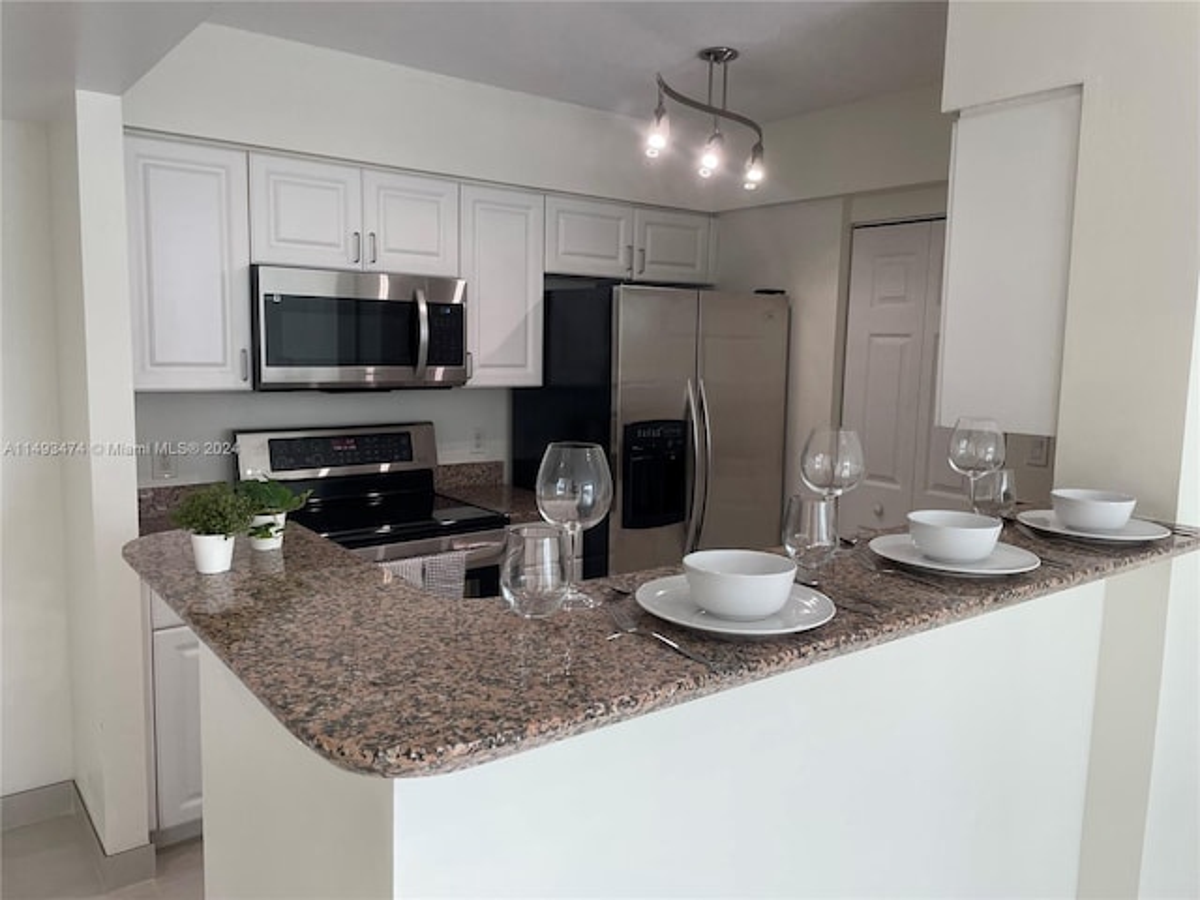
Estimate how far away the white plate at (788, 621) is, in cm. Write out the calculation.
Edges: (634, 598), (836, 614)
Physical size ≈ 26.5 cm
Apparent size = sqrt((836 - 634)^2 + (614 - 598)^2) = 203 px
Focal length ≈ 880 px
Distance from the camera = focal length * physical size / apparent size = 880 * 26.5 / 203 = 114.9 cm
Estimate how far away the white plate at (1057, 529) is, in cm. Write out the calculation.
Edges: (1016, 520), (1170, 536)
Physical size ≈ 30.2 cm
Apparent size = sqrt((1170 - 1016)^2 + (536 - 520)^2) = 155 px
Distance from the camera = focal length * physical size / apparent size = 880 * 30.2 / 155 = 171.5 cm
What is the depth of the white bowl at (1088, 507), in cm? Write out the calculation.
Edges: (1050, 501), (1134, 510)
Physical size ≈ 16.2 cm
Apparent size = sqrt((1134 - 1050)^2 + (510 - 501)^2) = 84 px
Distance from the camera = focal length * physical size / apparent size = 880 * 16.2 / 84 = 169.7 cm
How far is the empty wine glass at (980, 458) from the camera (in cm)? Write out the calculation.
Edges: (979, 417), (974, 511)
Physical size ≈ 20.0 cm
Apparent size = sqrt((979 - 974)^2 + (511 - 417)^2) = 94 px
Distance from the camera = focal length * physical size / apparent size = 880 * 20.0 / 94 = 187.2 cm
